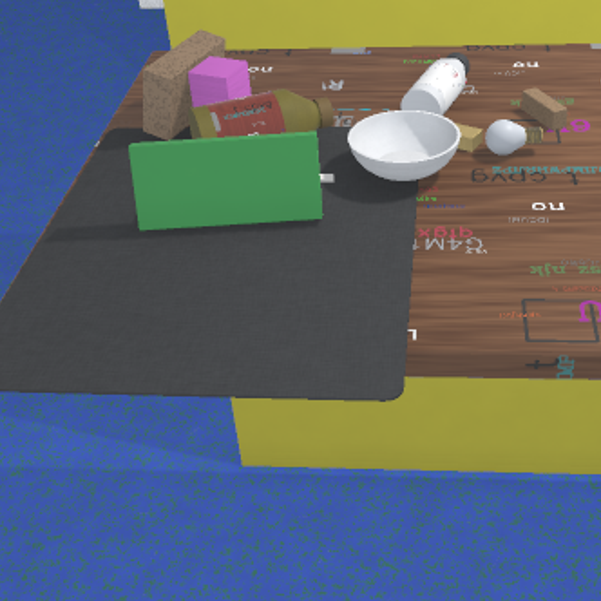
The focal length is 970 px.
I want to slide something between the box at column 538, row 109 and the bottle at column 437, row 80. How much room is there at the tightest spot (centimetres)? 6.6
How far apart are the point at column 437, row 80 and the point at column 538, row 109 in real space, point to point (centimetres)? 11.1
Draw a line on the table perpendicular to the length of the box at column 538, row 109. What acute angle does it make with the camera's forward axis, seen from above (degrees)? 68
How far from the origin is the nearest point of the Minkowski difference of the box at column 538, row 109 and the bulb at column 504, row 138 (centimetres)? 3.7
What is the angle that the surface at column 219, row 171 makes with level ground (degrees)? 71
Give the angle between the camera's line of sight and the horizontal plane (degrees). 37
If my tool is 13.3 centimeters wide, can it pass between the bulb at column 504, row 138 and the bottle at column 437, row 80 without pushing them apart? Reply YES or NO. NO.
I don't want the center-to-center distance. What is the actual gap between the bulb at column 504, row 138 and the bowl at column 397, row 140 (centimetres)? 3.5
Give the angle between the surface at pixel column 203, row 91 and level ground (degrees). 90
